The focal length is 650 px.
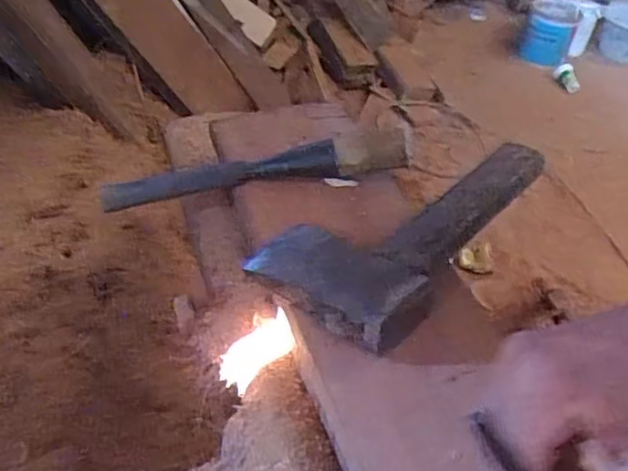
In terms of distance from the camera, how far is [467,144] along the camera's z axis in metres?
1.96

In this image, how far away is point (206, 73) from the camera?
139.5 centimetres

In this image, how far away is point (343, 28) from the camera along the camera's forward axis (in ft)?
6.68

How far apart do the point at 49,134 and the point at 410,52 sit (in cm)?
144.1

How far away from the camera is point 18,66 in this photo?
3.777ft

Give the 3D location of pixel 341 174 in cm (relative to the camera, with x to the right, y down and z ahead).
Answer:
(2.2, -4.8, 50.9)

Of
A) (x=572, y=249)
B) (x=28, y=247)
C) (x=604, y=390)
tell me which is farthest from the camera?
(x=572, y=249)

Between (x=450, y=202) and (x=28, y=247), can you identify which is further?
(x=28, y=247)

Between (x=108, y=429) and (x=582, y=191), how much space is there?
1688 mm

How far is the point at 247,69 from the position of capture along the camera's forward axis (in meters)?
1.45

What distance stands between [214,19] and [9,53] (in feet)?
1.34

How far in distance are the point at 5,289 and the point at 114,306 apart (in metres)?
0.14

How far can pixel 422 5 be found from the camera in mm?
2356

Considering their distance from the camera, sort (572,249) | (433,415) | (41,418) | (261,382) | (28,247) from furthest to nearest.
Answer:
(572,249), (28,247), (41,418), (261,382), (433,415)

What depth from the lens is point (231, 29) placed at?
54.60 inches

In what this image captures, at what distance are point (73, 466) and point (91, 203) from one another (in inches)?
16.69

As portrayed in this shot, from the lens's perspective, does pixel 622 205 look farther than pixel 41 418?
Yes

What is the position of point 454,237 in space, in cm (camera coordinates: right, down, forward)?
(9.8, 0.2, 45.0)

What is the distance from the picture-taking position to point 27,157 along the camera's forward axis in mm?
912

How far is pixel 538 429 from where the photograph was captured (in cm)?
23.2

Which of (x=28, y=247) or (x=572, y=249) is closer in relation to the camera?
(x=28, y=247)

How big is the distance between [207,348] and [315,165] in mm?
163

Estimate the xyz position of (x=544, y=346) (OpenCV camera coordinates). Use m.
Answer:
(0.086, 0.041, 0.240)
